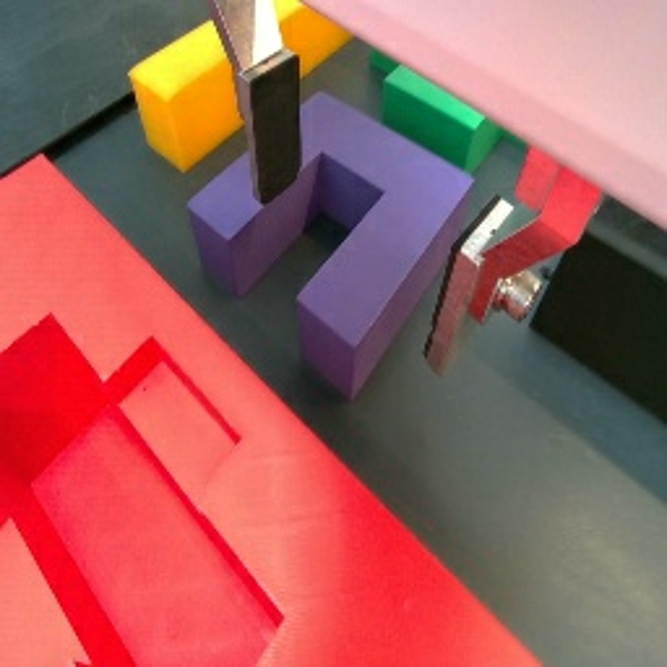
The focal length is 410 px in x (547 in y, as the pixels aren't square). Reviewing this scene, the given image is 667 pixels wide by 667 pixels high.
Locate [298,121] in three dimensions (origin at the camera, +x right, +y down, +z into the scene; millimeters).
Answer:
(-11, -67, 169)

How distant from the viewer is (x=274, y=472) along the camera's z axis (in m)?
0.107

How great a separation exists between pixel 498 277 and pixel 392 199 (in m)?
0.093

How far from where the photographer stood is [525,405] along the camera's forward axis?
0.579 feet

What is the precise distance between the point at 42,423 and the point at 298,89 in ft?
0.439

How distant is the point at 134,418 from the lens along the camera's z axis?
4.89 inches

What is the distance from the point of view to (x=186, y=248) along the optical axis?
0.721ft

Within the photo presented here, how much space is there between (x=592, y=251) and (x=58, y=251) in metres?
0.199

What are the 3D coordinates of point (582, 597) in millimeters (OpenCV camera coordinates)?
(90, 69, 142)

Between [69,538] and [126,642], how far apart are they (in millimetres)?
36

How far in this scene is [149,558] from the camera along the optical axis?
0.139 m

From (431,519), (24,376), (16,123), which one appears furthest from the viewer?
(16,123)

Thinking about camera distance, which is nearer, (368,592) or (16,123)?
(368,592)

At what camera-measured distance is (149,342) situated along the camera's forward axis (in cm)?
12.7

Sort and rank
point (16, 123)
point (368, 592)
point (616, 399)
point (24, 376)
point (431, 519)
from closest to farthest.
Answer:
point (368, 592), point (24, 376), point (431, 519), point (616, 399), point (16, 123)

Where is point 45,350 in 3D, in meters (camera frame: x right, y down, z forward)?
(-0.093, 0.004, 0.134)

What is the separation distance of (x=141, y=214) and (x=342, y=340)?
0.475 ft

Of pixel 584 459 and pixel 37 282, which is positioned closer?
pixel 37 282

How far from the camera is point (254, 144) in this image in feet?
0.528

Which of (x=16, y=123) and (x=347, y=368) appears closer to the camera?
(x=347, y=368)

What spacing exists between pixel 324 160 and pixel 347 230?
0.031 metres

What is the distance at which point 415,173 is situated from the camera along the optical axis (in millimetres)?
201

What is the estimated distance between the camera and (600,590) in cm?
14.3
